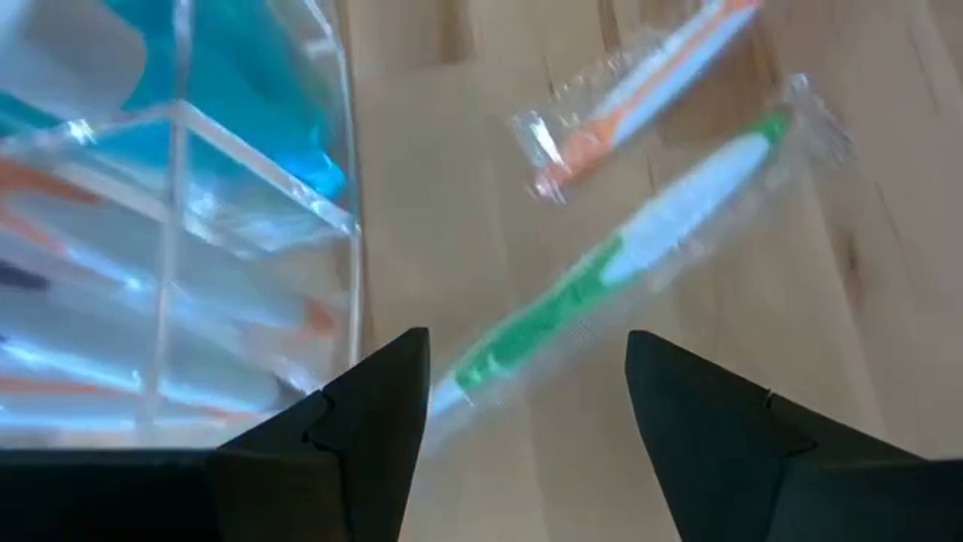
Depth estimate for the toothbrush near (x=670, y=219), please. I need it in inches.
5.5 inches
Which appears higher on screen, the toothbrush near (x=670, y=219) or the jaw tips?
the toothbrush near (x=670, y=219)
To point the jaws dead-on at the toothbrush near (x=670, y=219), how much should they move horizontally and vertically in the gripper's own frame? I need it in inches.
right: 1.7 inches, up: 0.9 inches
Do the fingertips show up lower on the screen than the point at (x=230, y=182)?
yes
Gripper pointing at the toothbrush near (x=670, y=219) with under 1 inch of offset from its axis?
no
